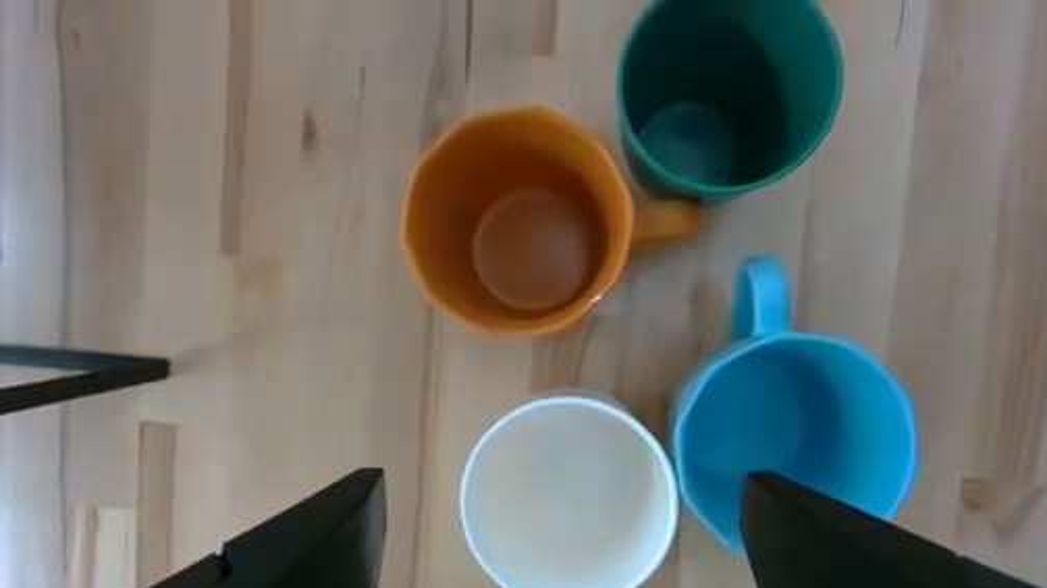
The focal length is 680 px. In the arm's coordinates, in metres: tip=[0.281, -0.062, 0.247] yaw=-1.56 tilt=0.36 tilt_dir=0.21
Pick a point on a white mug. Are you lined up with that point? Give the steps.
White mug: at (570, 491)
Where the gripper would land: (562, 427)
Offset right in the image ≈ 0.003 m
Offset up in the image ≈ -0.029 m
Image right, in the arm's axes = (cos(yaw), sin(yaw)) = (cos(-1.56), sin(-1.56)) = (0.011, -1.000)
Image up, in the arm's axes = (-sin(yaw), cos(yaw)) = (1.000, 0.011)
Move = offset right × image right + offset up × image up = 0.003 × (0.011, -1.000) + (-0.029) × (1.000, 0.011) = (-0.029, -0.003) m
Target = tip + move = (0.281, -0.062) + (-0.029, -0.003) = (0.252, -0.065) m
Distance to move = √((-0.029)² + (-0.003)²) = 0.029 m
Lined up (within 0.02 m)? 0.029 ≥ 0.02, so no
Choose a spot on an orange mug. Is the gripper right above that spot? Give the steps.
Orange mug: at (524, 221)
Where the gripper would land: (562, 427)
Offset right in the image ≈ -0.019 m
Offset up in the image ≈ 0.100 m
Image right, in the arm's axes = (cos(yaw), sin(yaw)) = (cos(-1.56), sin(-1.56)) = (0.011, -1.000)
Image up, in the arm's axes = (-sin(yaw), cos(yaw)) = (1.000, 0.011)
Move = offset right × image right + offset up × image up = -0.019 × (0.011, -1.000) + 0.100 × (1.000, 0.011) = (0.100, 0.020) m
Target = tip + move = (0.281, -0.062) + (0.100, 0.020) = (0.381, -0.042) m
Distance to move = √(0.100² + 0.020²) = 0.102 m
Lined up (within 0.02 m)? 0.102 ≥ 0.02, so no
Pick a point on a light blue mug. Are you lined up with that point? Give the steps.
Light blue mug: at (792, 406)
Where the gripper would land: (562, 427)
Offset right in the image ≈ 0.115 m
Offset up in the image ≈ 0.005 m
Image right, in the arm's axes = (cos(yaw), sin(yaw)) = (cos(-1.56), sin(-1.56)) = (0.011, -1.000)
Image up, in the arm's axes = (-sin(yaw), cos(yaw)) = (1.000, 0.011)
Move = offset right × image right + offset up × image up = 0.115 × (0.011, -1.000) + 0.005 × (1.000, 0.011) = (0.006, -0.115) m
Target = tip + move = (0.281, -0.062) + (0.006, -0.115) = (0.287, -0.177) m
Distance to move = √(0.006² + (-0.115)²) = 0.115 m
Lined up (within 0.02 m)? 0.115 ≥ 0.02, so no
